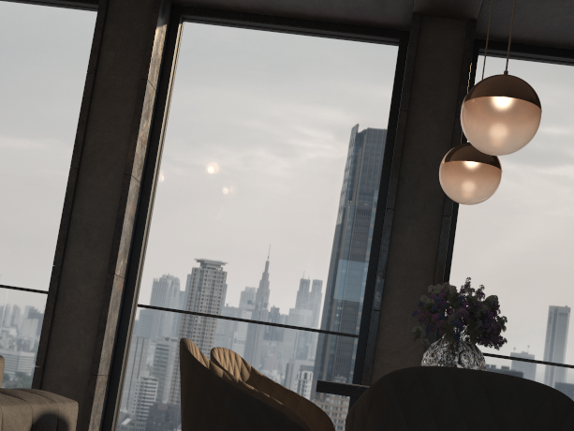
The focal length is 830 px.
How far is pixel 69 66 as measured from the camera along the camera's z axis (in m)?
5.52

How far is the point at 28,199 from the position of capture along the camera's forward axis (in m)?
5.36

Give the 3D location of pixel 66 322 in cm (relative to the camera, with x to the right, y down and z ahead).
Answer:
(-130, 64, 491)

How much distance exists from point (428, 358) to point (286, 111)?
292cm

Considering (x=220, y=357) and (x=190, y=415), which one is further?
(x=220, y=357)

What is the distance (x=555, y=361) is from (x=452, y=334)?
253 cm

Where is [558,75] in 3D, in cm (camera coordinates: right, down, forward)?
(169, -87, 521)

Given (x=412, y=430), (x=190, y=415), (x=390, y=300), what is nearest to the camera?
(x=412, y=430)

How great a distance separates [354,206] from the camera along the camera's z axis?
516 centimetres

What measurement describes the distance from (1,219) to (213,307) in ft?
4.88

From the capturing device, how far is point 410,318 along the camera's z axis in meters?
4.73

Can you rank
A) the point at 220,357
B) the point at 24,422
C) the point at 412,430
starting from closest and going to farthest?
the point at 412,430, the point at 24,422, the point at 220,357

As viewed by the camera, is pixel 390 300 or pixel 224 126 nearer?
pixel 390 300

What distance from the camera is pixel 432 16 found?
16.7ft

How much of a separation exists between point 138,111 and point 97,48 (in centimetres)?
48

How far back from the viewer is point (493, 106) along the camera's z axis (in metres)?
2.41

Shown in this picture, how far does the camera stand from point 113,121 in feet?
16.8

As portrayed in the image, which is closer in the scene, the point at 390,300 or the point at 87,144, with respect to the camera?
the point at 390,300

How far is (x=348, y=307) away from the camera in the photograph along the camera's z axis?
5040mm

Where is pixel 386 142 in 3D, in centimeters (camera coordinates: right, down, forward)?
(62, -45, 519)

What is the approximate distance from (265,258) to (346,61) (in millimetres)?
1357

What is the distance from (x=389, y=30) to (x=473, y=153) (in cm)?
241

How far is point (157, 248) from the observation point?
5.22 m
